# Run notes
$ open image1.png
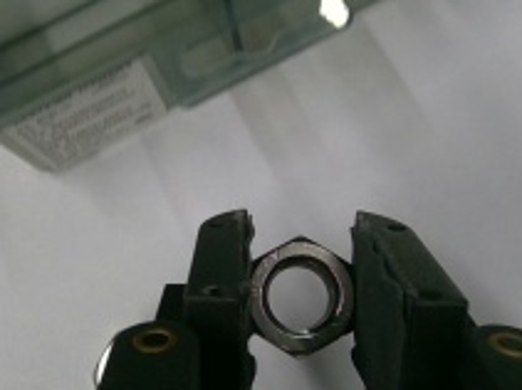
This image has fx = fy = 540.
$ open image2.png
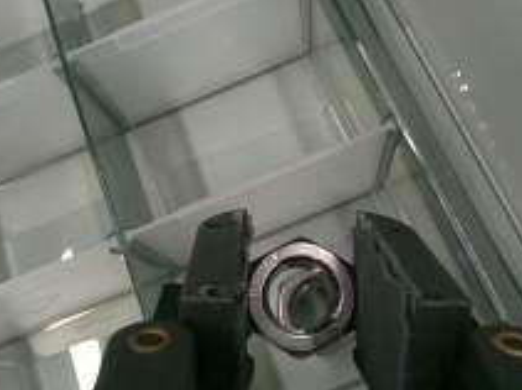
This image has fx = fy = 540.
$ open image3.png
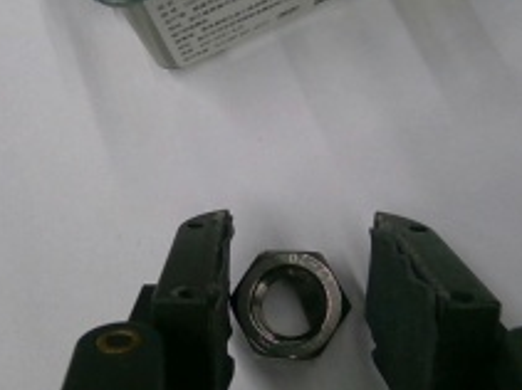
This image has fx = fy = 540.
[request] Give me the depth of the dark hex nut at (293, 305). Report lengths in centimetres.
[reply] 11.5 centimetres
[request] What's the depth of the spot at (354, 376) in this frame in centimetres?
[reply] 11.0 centimetres
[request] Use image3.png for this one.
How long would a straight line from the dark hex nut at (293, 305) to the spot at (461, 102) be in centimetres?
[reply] 5.9 centimetres
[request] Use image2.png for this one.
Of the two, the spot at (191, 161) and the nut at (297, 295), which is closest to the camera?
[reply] the nut at (297, 295)
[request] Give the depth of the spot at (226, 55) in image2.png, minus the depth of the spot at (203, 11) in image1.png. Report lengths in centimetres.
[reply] 4.0 centimetres
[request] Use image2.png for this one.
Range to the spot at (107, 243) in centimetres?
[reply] 11.4 centimetres
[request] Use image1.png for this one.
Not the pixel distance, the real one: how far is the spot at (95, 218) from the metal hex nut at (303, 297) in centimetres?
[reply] 6.3 centimetres
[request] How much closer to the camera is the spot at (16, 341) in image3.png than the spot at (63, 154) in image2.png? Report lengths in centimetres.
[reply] 4.4 centimetres
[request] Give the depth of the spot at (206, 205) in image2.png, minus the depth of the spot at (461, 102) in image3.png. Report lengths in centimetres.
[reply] -2.1 centimetres
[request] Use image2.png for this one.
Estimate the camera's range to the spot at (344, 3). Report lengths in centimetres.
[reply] 13.3 centimetres
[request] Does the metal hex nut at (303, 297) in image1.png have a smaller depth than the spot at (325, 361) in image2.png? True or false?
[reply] true
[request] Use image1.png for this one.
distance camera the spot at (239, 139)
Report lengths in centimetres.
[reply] 15.0 centimetres
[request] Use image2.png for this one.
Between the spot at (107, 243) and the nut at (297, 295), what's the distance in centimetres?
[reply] 4.2 centimetres
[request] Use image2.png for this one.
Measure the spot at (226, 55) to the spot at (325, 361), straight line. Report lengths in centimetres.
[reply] 8.8 centimetres
